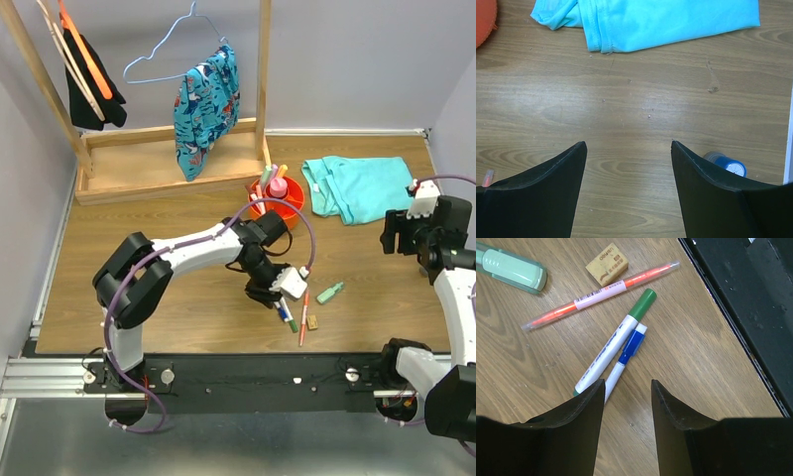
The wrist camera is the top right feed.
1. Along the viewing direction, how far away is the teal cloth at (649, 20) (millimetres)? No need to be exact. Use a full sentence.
The depth of the teal cloth at (649, 20) is 272 mm.
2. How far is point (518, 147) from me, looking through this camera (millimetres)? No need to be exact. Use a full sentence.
The z-distance from the camera to point (518, 147) is 284 mm.
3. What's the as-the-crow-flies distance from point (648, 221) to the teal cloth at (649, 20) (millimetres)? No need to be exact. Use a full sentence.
The vector from point (648, 221) to the teal cloth at (649, 20) has a length of 290 mm.
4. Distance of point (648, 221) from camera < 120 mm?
no
